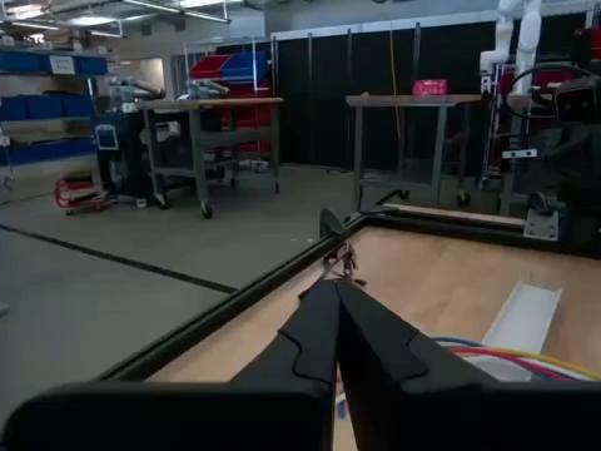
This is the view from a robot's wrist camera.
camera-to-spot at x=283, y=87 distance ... 16.8 ft.
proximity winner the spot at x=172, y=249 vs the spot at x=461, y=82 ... The spot at x=172, y=249.
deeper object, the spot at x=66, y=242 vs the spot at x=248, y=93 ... The spot at x=248, y=93.
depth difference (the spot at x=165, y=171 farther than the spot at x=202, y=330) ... 10.7 ft.
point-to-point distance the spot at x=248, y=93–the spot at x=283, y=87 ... 1.6 ft.
